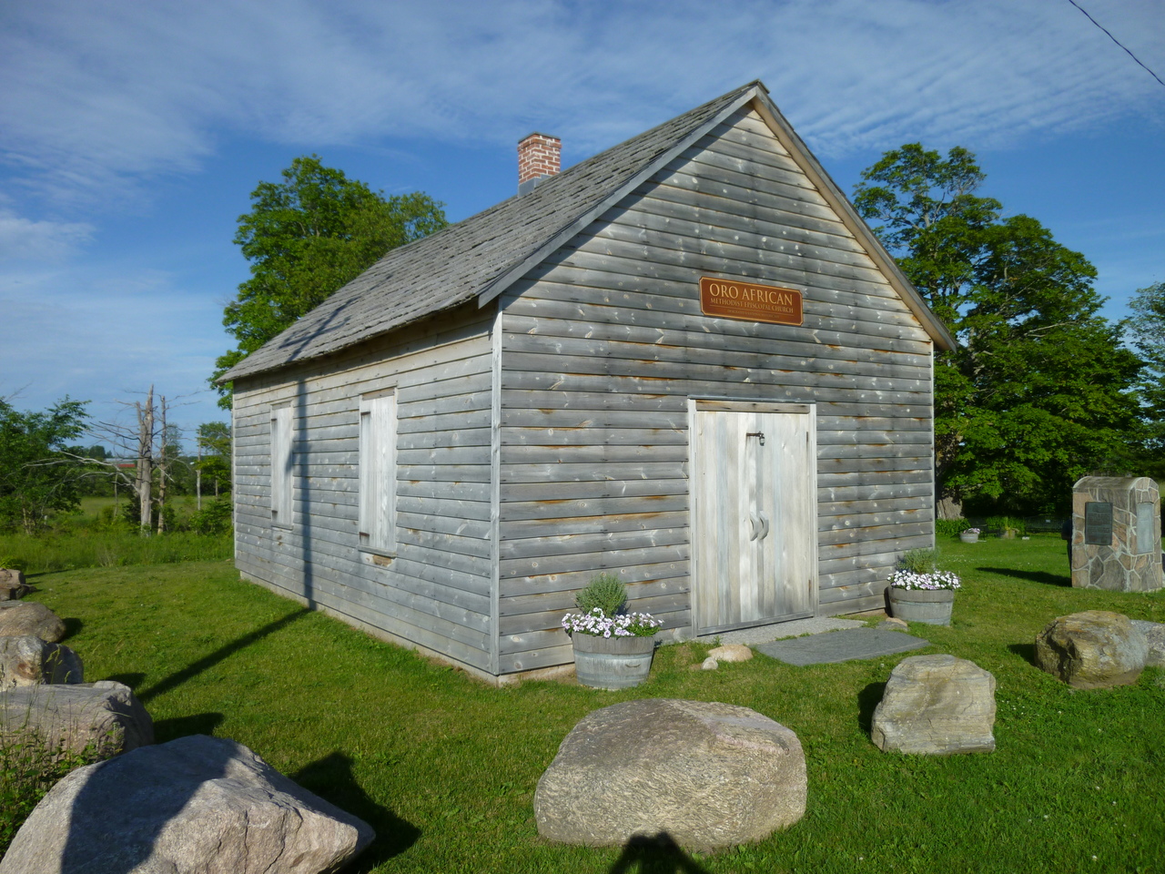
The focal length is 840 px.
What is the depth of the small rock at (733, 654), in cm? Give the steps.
Opposite edges: (707, 653), (752, 653)
Physical span ≈ 38.9 cm
Span in the image = 752 - 707 = 45 px
Distance = focal length × physical span / span in the image = 840 × 38.9 / 45 = 726.1 cm
